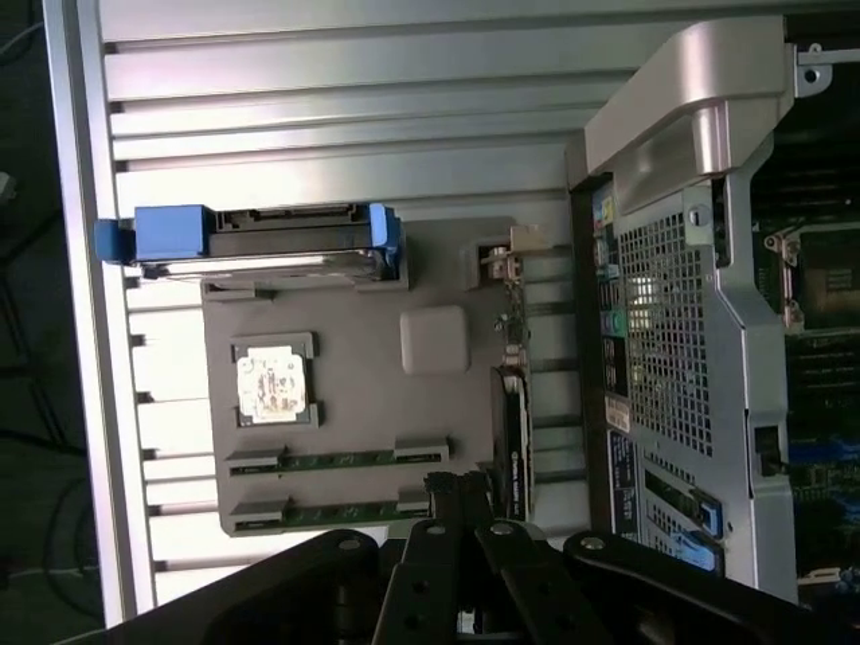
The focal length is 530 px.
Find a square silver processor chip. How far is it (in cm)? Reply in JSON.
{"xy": [270, 375], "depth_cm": 34.6}
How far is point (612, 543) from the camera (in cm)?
10.2
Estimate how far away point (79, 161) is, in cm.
36.1
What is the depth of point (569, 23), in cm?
36.6
